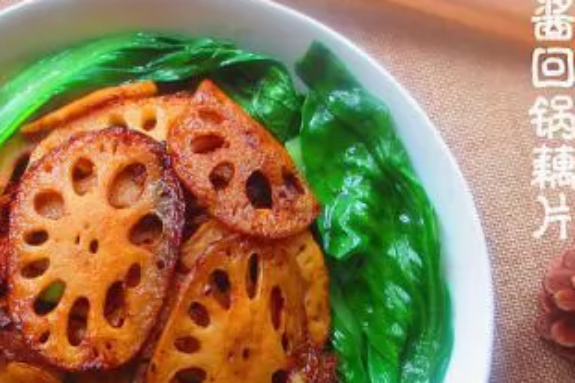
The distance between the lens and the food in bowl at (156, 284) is 48 cm.
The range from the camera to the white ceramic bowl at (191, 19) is 52 cm.
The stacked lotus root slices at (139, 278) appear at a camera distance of 48 cm.
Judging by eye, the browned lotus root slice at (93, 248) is 48 cm from the camera.
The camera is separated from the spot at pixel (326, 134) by 51 cm.
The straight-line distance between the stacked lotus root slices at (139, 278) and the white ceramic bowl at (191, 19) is 9 cm.
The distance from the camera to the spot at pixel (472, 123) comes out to 54 cm.
